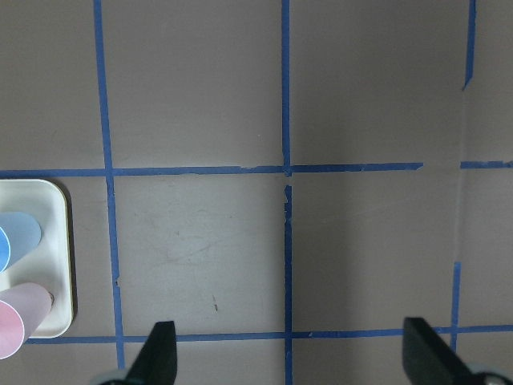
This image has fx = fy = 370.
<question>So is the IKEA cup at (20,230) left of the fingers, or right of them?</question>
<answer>left</answer>
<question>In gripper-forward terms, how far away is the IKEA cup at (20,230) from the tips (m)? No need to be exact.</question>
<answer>0.29 metres</answer>
